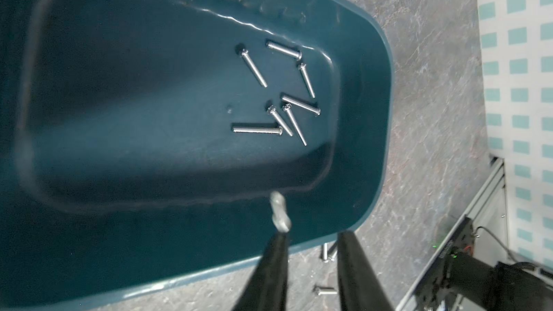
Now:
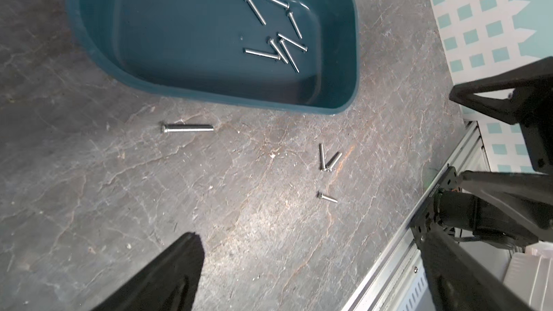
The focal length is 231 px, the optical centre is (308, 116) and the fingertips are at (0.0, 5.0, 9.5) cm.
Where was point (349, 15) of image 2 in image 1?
[384, 79]
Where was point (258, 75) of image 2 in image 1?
[250, 158]
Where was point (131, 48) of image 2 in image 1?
[49, 154]
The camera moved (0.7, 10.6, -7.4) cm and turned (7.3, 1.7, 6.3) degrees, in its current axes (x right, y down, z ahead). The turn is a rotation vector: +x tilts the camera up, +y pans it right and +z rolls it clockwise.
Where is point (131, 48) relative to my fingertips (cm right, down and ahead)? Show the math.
Match in image 1: (49, 154)
Lens distortion: small
Corrected for the turn = (49, 154) rotated by (-7.3, -1.7, -6.3) degrees = (30, 218)
Parallax in y = 218 - 48 = 170 px
Pixels from centre = 218 - 116 = 102 px
Depth = (focal length * move down - pixels from centre * move ahead) / parallax = (231 * 10.6 - 102 * (-7.4)) / 170 = (2448.6 - (-754.8)) / 170 = 3203.4 / 170 = 18.8 cm
Right of the camera: about -14.5 cm
Down from the camera: about -5.2 cm
From the fingertips = (right, down, depth) - fingertips = (-14.5, -5.2, 18.8) - (0.0, 5.0, 9.5) = (-14.5, -10.2, 9.3) cm
Would the fingertips close on that exact spot? no
